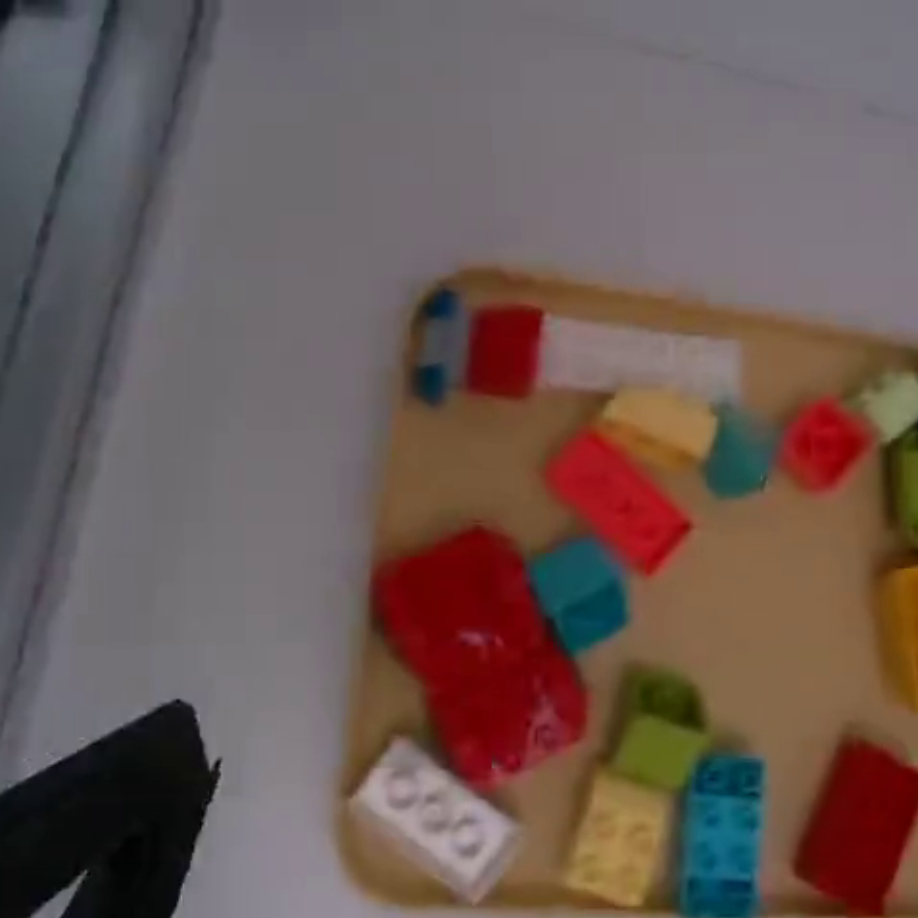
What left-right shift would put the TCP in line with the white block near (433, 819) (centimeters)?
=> left: 5.4 centimeters
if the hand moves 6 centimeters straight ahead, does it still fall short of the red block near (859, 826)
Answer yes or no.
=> yes
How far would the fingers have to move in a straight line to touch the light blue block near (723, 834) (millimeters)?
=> 246 millimeters
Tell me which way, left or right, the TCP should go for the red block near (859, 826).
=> right
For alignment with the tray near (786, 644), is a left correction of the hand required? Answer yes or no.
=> no
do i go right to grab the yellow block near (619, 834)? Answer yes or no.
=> yes
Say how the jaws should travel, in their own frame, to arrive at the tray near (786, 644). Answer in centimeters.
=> right: 9.9 centimeters / down: 15.1 centimeters / forward: 20.3 centimeters
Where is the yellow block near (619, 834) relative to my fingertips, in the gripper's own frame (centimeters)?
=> right: 1.9 centimeters / down: 19.0 centimeters / forward: 13.3 centimeters
